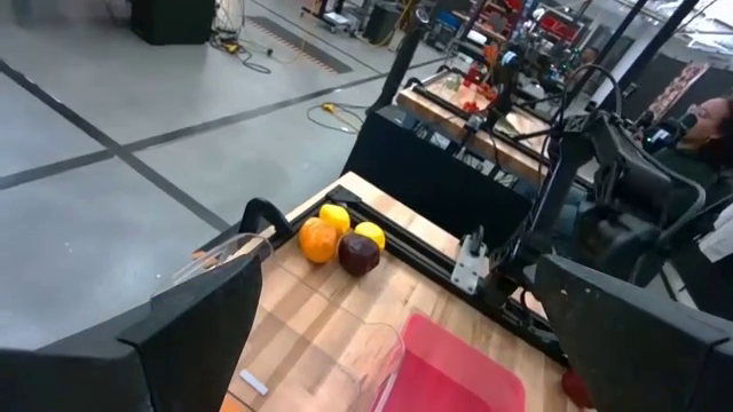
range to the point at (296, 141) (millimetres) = 2662
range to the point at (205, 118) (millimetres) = 2448
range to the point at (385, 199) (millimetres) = 870
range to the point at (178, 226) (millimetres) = 1676
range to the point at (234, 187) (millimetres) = 2029
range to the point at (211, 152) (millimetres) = 2191
